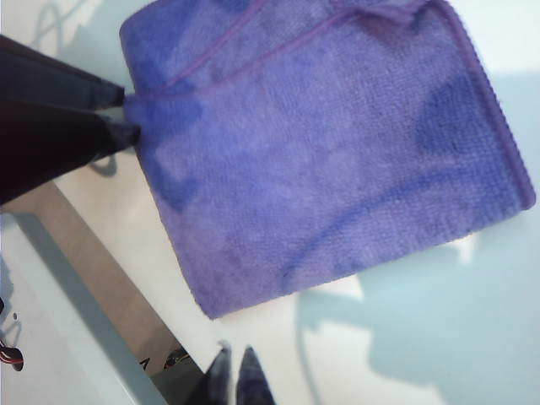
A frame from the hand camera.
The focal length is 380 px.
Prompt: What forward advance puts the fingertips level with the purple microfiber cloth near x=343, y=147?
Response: approx. 9.2 cm

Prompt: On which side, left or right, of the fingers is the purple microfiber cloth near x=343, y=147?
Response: right

